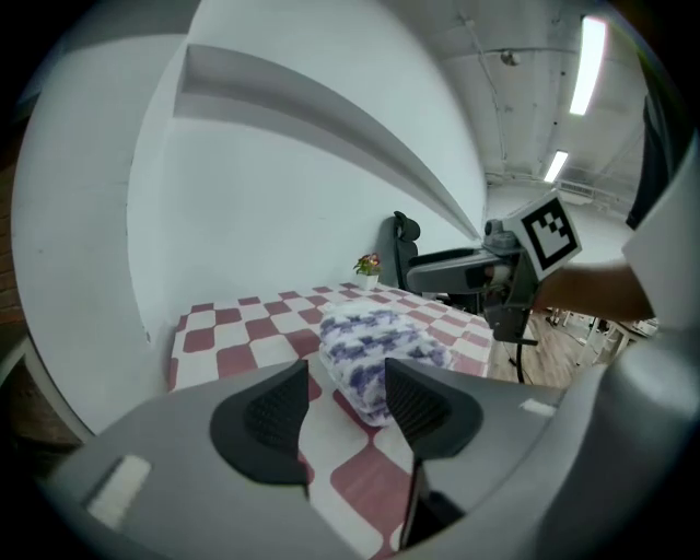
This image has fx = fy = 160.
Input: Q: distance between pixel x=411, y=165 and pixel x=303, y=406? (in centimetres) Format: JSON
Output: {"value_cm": 122.3}
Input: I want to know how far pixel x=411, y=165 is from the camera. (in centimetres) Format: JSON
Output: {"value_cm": 89.9}
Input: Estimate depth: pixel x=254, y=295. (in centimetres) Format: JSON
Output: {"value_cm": 51.0}
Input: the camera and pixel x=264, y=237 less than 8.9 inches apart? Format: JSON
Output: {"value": false}
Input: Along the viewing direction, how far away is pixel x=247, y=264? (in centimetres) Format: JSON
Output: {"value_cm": 51.1}
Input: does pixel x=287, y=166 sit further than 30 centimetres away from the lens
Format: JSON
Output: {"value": true}
